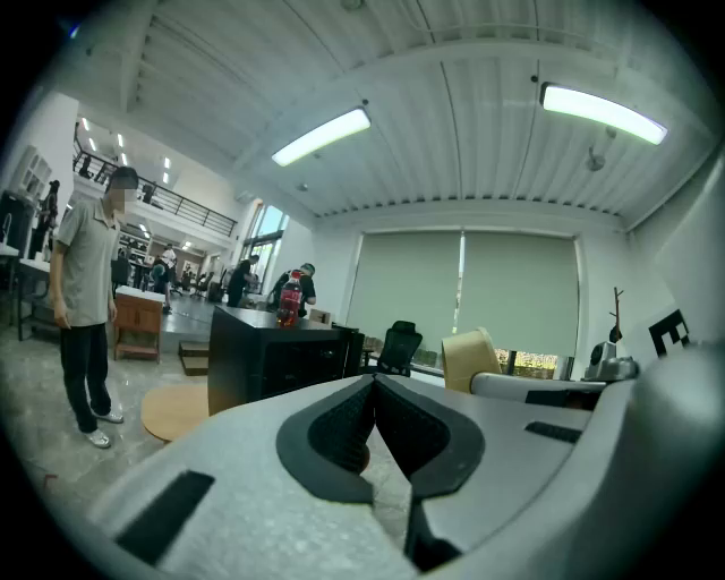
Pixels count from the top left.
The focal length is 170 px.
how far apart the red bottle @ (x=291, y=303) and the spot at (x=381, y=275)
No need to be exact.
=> 2.4 m
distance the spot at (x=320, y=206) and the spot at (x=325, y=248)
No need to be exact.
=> 0.8 m
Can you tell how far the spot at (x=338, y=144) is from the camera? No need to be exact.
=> 1.6 m
